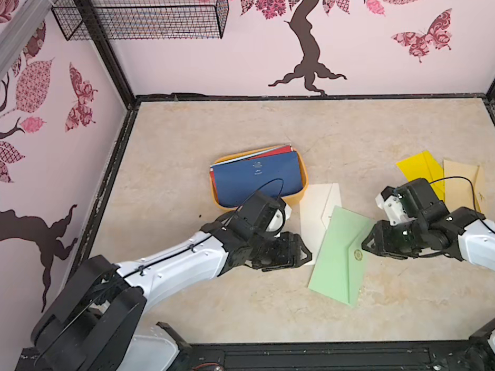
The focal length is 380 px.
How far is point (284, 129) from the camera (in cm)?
115.6
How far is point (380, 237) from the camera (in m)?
0.76
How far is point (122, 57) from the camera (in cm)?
117.6
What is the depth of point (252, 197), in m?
0.69
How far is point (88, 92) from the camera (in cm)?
105.1
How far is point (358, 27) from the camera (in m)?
1.10
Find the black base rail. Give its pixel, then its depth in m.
(438, 370), 0.744 m
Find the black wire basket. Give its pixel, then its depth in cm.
(83, 12), 100.0 cm
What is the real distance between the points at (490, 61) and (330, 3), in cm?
54.4
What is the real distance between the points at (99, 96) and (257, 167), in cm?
51.1
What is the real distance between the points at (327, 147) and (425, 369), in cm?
57.9
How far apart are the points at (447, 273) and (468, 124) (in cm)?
50.2
